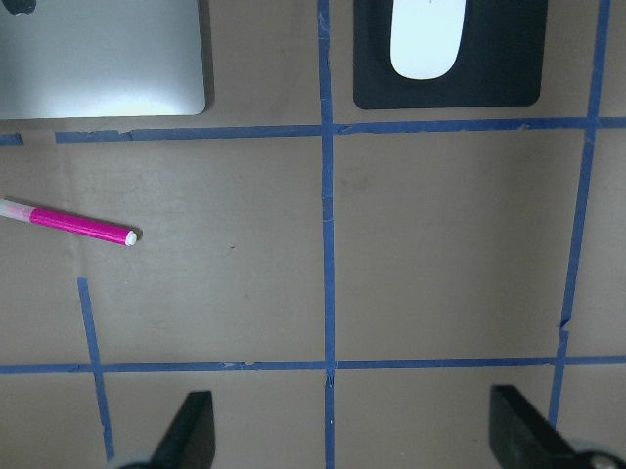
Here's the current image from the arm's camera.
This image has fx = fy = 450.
Operator: Report the depth value at the surface at [384, 177]. (Unit: inches) Number only.
Robot: 16.6
Operator: Report the depth value at the surface at [380, 16]. (Unit: inches) Number only.
Robot: 15.2
Operator: Report the depth value at the surface at [307, 407]. (Unit: inches) Number only.
Robot: 19.2
Operator: Report the depth value at the surface at [273, 71]. (Unit: inches) Number only.
Robot: 15.7
Operator: Report the depth value at the surface at [452, 120]. (Unit: inches) Number only.
Robot: 16.1
Operator: Report the depth value at the surface at [60, 89]. (Unit: inches) Number only.
Robot: 15.7
